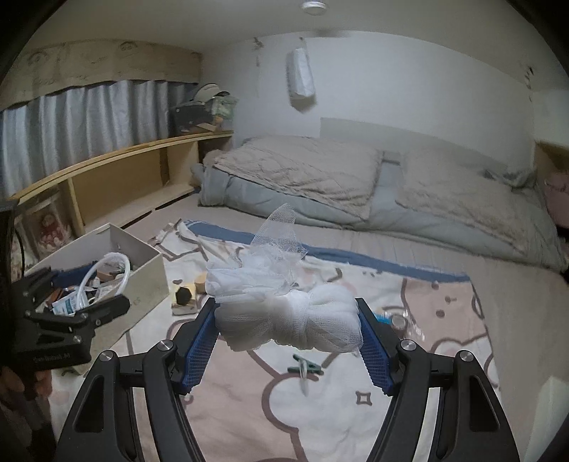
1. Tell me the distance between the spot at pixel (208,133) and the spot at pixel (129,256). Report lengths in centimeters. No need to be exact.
They're about 88 cm apart.
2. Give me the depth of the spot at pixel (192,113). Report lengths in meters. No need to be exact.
Close to 1.03 m.
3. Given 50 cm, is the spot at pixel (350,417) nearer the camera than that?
yes
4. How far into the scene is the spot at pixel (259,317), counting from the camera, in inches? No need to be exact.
It's 4 in away.
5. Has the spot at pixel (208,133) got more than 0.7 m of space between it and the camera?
yes
